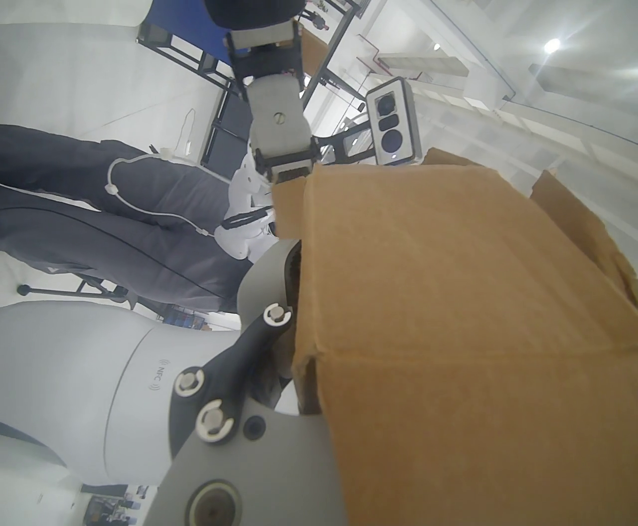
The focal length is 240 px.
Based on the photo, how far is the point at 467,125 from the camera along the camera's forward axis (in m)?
5.704

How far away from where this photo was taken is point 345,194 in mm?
96

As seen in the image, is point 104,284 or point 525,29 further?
point 525,29

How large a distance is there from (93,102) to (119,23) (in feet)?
4.776

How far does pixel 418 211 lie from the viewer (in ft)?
0.305

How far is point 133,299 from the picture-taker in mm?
1159

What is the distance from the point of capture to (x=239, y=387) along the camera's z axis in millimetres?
68

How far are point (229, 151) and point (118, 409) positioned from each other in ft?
15.743

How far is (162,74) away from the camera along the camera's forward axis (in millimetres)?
1846

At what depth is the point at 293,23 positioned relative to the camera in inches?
5.50

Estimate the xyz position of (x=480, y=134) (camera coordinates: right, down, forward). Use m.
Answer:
(4.039, -3.042, 5.434)

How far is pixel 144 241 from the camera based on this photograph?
647mm

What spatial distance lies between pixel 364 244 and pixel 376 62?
8.310 m

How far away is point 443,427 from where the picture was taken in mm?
52

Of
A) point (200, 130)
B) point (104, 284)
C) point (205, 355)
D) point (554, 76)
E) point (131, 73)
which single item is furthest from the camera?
point (554, 76)

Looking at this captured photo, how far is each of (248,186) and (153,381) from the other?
28.1 cm

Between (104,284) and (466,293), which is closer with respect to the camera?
(466,293)

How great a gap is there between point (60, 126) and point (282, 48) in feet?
5.484

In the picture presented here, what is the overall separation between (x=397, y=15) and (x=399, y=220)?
8104 millimetres

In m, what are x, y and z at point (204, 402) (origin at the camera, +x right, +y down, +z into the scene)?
(-0.030, 0.039, 0.065)

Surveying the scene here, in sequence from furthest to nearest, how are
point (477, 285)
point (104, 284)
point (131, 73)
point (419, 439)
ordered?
point (131, 73) → point (104, 284) → point (477, 285) → point (419, 439)

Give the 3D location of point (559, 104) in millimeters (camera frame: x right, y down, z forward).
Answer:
(4939, -3130, 4193)
